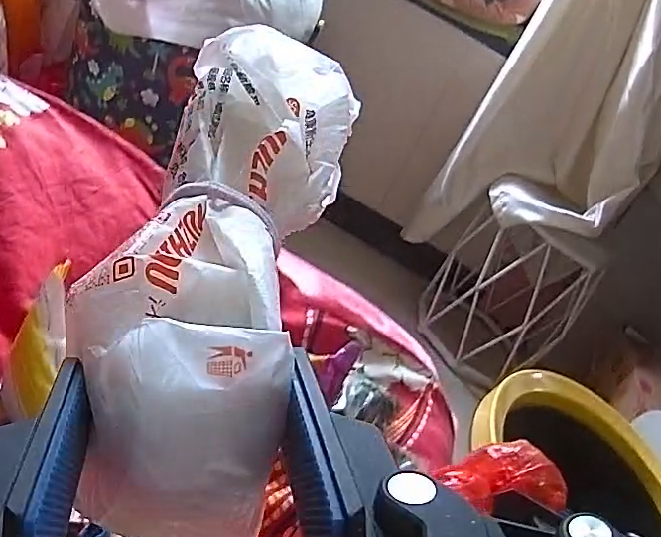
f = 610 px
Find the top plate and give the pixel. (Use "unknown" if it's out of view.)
unknown

